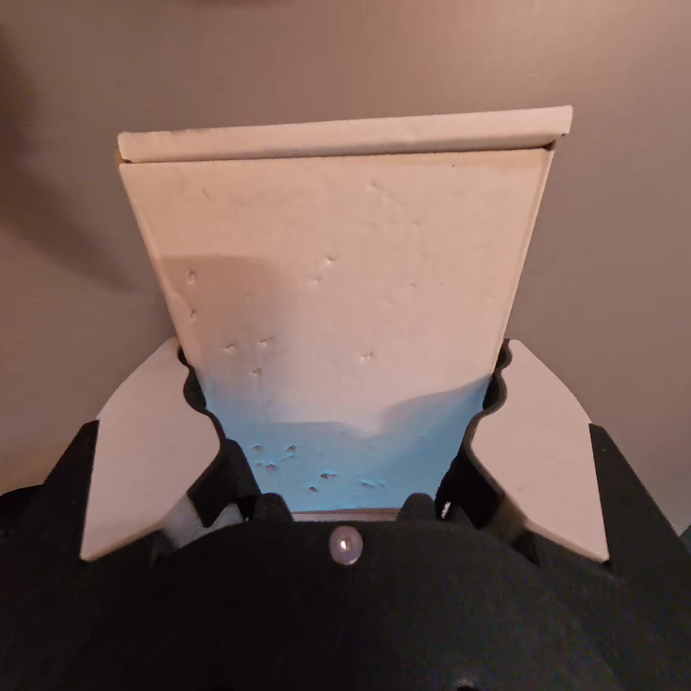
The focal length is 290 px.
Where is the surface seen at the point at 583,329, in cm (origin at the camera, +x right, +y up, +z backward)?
(12.0, 0.8, -14.6)

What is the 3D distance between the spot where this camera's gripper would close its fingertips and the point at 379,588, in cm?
11.0

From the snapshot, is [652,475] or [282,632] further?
[652,475]

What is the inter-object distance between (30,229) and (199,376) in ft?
0.369

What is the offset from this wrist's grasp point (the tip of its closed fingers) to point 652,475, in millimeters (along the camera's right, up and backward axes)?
(209, -97, -53)

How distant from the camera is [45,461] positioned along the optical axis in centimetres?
21.0

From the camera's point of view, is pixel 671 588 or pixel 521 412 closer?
pixel 671 588

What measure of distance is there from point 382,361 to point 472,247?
4.3 cm

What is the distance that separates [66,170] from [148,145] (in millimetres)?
87

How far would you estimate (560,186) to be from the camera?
0.116 m

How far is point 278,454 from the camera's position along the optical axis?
12.3cm

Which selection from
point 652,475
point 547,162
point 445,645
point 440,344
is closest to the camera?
point 445,645

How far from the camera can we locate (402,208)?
7.4cm

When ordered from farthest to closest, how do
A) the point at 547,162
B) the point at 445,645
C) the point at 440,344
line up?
the point at 440,344
the point at 547,162
the point at 445,645

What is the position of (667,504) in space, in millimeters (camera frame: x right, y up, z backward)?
(235, -116, -212)

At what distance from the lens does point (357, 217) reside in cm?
7.5

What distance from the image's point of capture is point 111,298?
0.145m

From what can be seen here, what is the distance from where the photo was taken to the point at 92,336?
0.157 meters

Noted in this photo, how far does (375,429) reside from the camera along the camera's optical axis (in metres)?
0.115

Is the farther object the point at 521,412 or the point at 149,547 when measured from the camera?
the point at 521,412

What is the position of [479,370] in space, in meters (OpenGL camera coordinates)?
(0.046, -0.008, -0.100)

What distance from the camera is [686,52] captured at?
0.313 feet

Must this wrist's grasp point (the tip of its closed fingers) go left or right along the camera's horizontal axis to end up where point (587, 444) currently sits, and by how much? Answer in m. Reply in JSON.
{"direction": "right", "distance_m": 0.061}

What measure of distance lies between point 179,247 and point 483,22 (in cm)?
12.0

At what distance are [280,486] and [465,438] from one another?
0.313 ft

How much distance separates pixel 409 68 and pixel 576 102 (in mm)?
61

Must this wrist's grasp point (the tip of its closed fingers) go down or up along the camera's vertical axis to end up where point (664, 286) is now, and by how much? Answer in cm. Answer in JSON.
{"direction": "up", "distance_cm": 1.9}
